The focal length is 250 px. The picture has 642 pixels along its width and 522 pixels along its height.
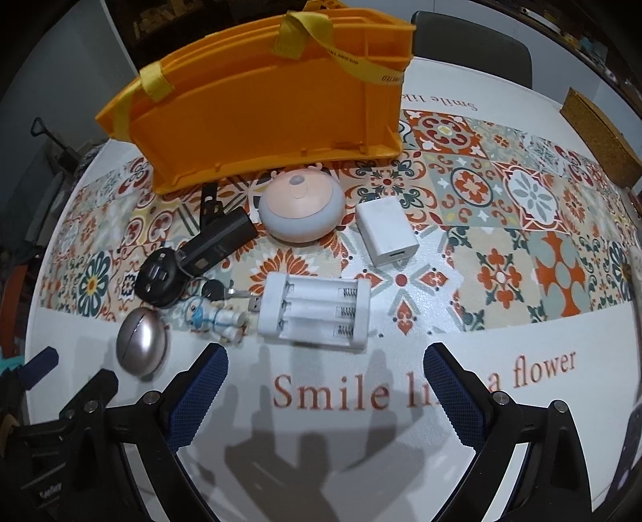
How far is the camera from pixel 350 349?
0.549 feet

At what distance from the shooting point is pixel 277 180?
19.5 cm

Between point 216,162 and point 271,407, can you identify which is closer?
point 271,407

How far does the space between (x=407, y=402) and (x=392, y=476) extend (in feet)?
0.20

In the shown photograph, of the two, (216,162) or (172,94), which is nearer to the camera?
(172,94)

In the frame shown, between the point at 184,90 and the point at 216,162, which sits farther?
the point at 216,162

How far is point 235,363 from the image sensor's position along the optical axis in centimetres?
17.0

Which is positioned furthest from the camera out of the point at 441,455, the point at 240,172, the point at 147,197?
the point at 147,197

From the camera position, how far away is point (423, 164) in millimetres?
227

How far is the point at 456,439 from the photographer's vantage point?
13.2cm

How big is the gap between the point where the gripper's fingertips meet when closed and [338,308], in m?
0.04

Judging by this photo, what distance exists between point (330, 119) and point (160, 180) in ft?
0.69

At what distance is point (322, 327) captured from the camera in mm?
166

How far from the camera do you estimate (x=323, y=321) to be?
0.17 meters

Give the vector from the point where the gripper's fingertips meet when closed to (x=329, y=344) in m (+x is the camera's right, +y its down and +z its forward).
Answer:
(0.002, 0.011, 0.041)

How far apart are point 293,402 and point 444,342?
0.382 ft

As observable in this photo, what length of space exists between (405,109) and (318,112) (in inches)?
6.84

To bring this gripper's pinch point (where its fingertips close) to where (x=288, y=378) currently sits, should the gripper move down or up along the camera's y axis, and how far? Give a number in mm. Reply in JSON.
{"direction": "down", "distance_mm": 35}

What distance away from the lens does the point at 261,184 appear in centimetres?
23.6

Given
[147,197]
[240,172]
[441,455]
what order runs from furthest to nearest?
[147,197] > [240,172] > [441,455]

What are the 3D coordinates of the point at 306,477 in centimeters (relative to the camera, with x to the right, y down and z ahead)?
(-1.3, 14.3, 13.3)

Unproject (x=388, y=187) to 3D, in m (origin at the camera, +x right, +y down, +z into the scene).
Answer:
(0.060, -0.084, 0.218)

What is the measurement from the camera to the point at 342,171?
0.23m

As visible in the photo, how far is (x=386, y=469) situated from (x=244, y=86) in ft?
0.99

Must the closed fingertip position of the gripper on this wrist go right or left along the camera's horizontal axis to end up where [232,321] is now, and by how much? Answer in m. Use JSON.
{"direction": "left", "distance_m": 0.067}

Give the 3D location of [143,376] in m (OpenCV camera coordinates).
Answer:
(-0.168, 0.092, 0.170)

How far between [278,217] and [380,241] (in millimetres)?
77
